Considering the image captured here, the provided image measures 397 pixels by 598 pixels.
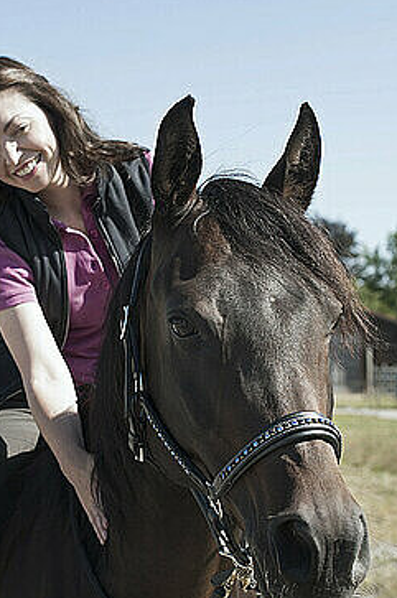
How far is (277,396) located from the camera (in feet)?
6.06

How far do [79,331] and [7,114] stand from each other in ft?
2.07

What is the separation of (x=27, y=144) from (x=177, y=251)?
805 millimetres

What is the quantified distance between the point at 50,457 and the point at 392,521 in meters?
7.67

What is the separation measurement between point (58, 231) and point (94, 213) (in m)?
0.14

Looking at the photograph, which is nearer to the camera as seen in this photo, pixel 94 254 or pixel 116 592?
pixel 116 592

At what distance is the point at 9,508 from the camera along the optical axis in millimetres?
2722

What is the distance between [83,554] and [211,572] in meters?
0.36

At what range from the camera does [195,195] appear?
2.25 meters

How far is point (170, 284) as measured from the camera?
2.08m

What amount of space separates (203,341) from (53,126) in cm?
117

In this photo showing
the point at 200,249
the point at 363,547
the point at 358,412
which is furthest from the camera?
the point at 358,412

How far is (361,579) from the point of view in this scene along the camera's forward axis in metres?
1.74

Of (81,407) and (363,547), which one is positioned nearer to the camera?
(363,547)

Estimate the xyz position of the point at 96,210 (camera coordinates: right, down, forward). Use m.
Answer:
(-0.29, -0.25, 2.86)

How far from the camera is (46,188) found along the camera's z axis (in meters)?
2.86

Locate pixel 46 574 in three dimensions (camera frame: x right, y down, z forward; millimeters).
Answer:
(-390, 706, 2518)

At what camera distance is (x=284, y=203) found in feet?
7.24

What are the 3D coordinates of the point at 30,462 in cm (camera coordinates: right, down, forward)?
(-48, 47, 284)

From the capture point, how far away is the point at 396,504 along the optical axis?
36.4 ft

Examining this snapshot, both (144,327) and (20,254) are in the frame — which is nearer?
(144,327)

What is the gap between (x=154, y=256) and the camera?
224cm

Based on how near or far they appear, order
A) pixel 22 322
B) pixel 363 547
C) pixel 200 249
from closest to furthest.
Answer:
pixel 363 547 < pixel 200 249 < pixel 22 322
